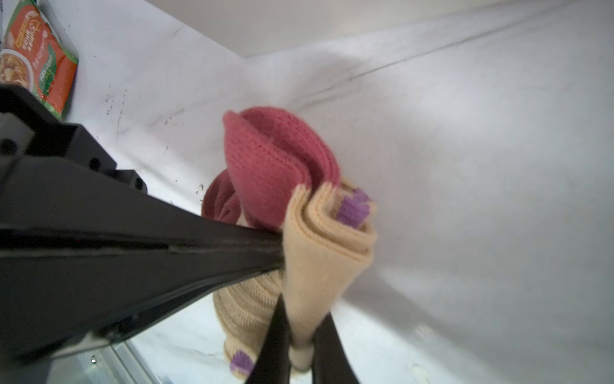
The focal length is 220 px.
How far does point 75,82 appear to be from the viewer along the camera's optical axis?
236 millimetres

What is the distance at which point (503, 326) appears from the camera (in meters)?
0.083

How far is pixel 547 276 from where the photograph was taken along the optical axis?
0.248 ft

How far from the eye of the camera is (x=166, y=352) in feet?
0.644

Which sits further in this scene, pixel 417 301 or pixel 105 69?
pixel 105 69

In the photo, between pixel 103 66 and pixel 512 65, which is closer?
pixel 512 65

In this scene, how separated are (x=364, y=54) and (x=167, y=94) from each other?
0.147m

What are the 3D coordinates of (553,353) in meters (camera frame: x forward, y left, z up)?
(0.077, -0.091, -0.057)

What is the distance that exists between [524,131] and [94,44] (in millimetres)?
330

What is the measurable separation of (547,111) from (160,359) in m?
0.309

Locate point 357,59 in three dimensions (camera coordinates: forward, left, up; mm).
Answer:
(98, -27, 52)

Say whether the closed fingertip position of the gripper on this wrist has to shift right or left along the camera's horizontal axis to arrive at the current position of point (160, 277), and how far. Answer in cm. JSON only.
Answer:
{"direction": "left", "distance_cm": 3.8}

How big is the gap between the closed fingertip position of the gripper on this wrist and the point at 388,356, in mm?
54

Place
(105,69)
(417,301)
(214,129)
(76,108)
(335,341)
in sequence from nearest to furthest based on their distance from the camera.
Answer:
1. (335,341)
2. (417,301)
3. (214,129)
4. (105,69)
5. (76,108)

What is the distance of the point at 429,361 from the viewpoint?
0.096 metres

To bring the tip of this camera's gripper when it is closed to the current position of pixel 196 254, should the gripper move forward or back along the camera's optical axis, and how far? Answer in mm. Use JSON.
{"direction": "back", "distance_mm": 27}

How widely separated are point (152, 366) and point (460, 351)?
265 millimetres

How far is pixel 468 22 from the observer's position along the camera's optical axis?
0.259ft

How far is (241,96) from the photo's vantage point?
0.429 ft

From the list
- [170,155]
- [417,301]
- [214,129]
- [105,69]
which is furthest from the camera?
[105,69]

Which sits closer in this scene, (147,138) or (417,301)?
(417,301)

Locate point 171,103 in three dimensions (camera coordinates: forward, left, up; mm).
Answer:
(162, 96, 55)

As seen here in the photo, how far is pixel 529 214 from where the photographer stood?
0.076 metres

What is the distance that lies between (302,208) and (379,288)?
0.229 feet

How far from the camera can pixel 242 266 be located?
7.3 centimetres

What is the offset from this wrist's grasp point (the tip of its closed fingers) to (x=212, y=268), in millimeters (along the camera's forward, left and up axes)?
(-26, 26, 25)

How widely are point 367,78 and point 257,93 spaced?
62 mm
